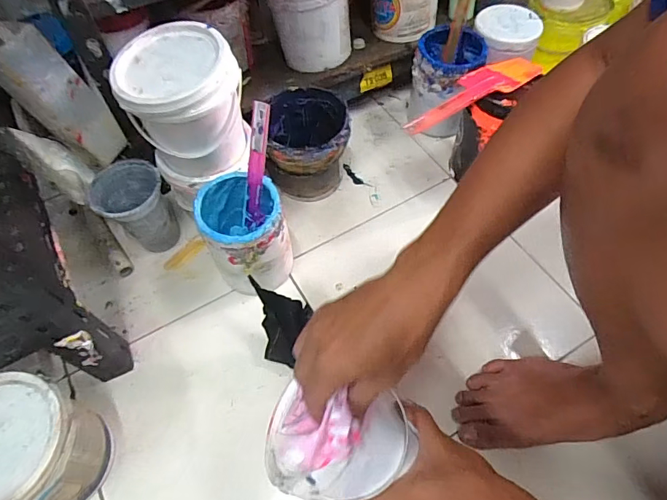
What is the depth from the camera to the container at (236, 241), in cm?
55.9
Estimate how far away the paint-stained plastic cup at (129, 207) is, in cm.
59.1
